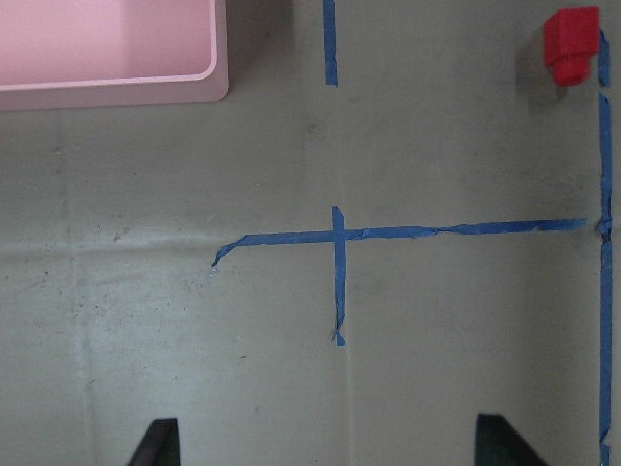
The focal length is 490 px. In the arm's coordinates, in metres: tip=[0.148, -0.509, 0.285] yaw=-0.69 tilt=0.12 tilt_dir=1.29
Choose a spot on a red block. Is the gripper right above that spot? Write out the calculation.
Red block: at (571, 43)
Where the gripper would land: (317, 311)
Offset right in the picture ≈ 0.212 m
Offset up in the picture ≈ 0.221 m
Picture right, in the arm's axes = (cos(yaw), sin(yaw)) = (cos(-0.69), sin(-0.69)) = (0.771, -0.637)
Picture up, in the arm's axes = (-sin(yaw), cos(yaw)) = (0.637, 0.771)
Move = offset right · picture right + offset up · picture up = 0.212 · (0.771, -0.637) + 0.221 · (0.637, 0.771) = (0.304, 0.035) m
Goal = tip + move = (0.148, -0.509) + (0.304, 0.035) = (0.452, -0.474) m
Length of the move = √(0.304² + 0.035²) = 0.306 m
Lined up (within 0.02 m)? 0.306 ≥ 0.02, so no
